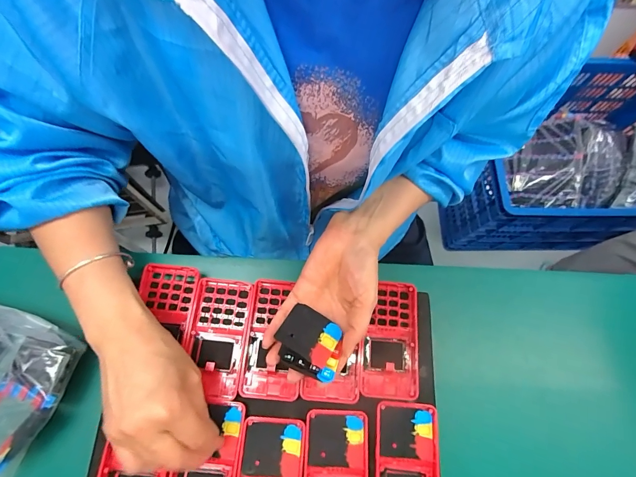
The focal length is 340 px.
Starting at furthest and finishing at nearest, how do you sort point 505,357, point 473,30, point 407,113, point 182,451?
1. point 505,357
2. point 182,451
3. point 407,113
4. point 473,30

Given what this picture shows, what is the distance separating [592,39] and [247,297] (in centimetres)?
41.0

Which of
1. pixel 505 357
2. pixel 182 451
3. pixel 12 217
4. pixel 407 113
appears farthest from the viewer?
pixel 505 357

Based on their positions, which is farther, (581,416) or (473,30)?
(581,416)

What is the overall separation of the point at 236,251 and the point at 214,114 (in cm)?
22.9

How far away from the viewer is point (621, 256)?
35.78 inches

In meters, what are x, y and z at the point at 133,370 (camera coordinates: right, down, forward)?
(-0.151, 0.108, 0.276)

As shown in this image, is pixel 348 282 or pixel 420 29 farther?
pixel 348 282

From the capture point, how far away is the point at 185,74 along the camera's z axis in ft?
0.846

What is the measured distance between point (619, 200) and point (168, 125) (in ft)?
4.032

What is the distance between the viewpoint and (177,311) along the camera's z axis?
0.377 metres

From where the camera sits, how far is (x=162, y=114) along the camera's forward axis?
0.298 metres

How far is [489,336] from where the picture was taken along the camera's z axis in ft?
3.570

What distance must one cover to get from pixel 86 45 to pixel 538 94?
381mm

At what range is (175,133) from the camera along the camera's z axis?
318mm

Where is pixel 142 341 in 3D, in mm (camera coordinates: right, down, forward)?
(-150, 88, 288)

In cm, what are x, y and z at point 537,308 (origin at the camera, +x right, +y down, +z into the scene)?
(67.0, 21.4, 102.7)

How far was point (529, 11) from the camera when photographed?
202 mm

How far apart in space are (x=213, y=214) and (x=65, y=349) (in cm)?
21.0

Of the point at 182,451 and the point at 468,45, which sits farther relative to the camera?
the point at 182,451

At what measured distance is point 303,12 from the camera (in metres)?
0.218

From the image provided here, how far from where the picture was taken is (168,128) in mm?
310

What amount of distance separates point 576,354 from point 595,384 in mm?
79
